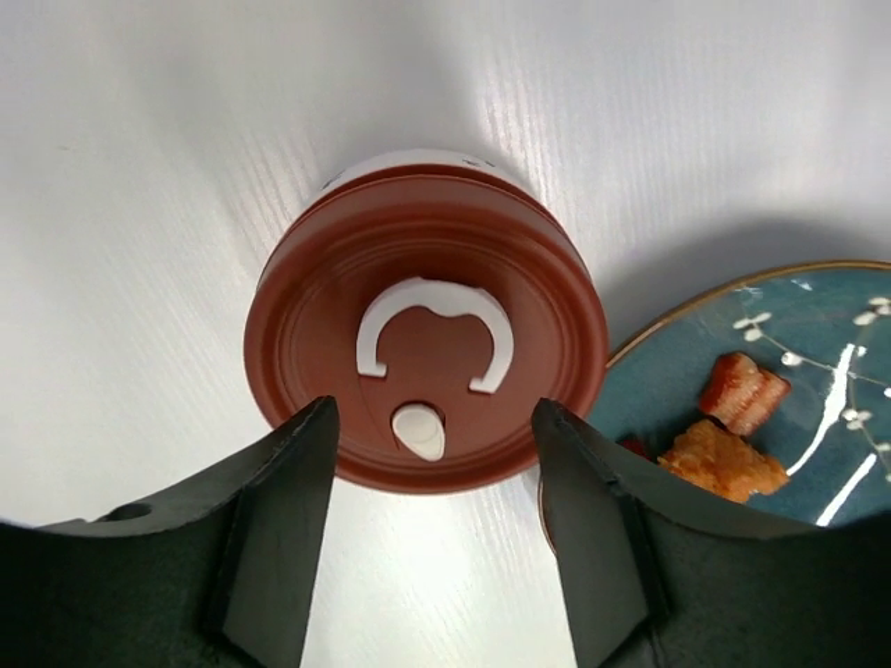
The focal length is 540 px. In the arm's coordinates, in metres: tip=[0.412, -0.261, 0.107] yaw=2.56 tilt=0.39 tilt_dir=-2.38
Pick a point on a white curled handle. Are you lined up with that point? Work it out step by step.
White curled handle: at (450, 299)
Going straight down, the gripper lands at: (434, 363)
Error right in the image ~ 0.004 m
Error up in the image ~ 0.023 m
Image right, in the arm's axes = (cos(yaw), sin(yaw)) = (cos(2.56), sin(2.56)) = (-0.836, 0.549)
Image up, in the arm's axes = (-sin(yaw), cos(yaw)) = (-0.549, -0.836)
Move = error right * image right + error up * image up = 0.004 * (-0.836, 0.549) + 0.023 * (-0.549, -0.836) = (-0.016, -0.017) m
Target = tip + move = (0.412, -0.261) + (-0.016, -0.017) = (0.396, -0.278) m
Distance to move = sqrt((-0.016)**2 + (-0.017)**2) = 0.023 m
Lined up (within 0.02 m)? 0.023 >= 0.02, so no
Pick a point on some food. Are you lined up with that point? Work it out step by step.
Food: at (710, 458)
Going straight down, the gripper lands at: (434, 363)
Error right in the image ~ 0.128 m
Error up in the image ~ -0.074 m
Image right, in the arm's axes = (cos(yaw), sin(yaw)) = (cos(2.56), sin(2.56)) = (-0.836, 0.549)
Image up, in the arm's axes = (-sin(yaw), cos(yaw)) = (-0.549, -0.836)
Move = error right * image right + error up * image up = 0.128 * (-0.836, 0.549) + (-0.074) * (-0.549, -0.836) = (-0.066, 0.132) m
Target = tip + move = (0.412, -0.261) + (-0.066, 0.132) = (0.346, -0.129) m
Distance to move = sqrt((-0.066)**2 + 0.132**2) = 0.148 m
Lined up (within 0.02 m)? 0.148 >= 0.02, so no
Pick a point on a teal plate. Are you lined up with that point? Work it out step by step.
Teal plate: at (812, 323)
Going straight down, the gripper lands at: (434, 363)
Error right in the image ~ 0.167 m
Error up in the image ~ -0.014 m, ignoring height (the point only appears above the landing spot because of the viewpoint)
Image right, in the arm's axes = (cos(yaw), sin(yaw)) = (cos(2.56), sin(2.56)) = (-0.836, 0.549)
Image up, in the arm's axes = (-sin(yaw), cos(yaw)) = (-0.549, -0.836)
Move = error right * image right + error up * image up = 0.167 * (-0.836, 0.549) + (-0.014) * (-0.549, -0.836) = (-0.132, 0.103) m
Target = tip + move = (0.412, -0.261) + (-0.132, 0.103) = (0.280, -0.158) m
Distance to move = sqrt((-0.132)**2 + 0.103**2) = 0.167 m
Lined up (within 0.02 m)? 0.167 >= 0.02, so no
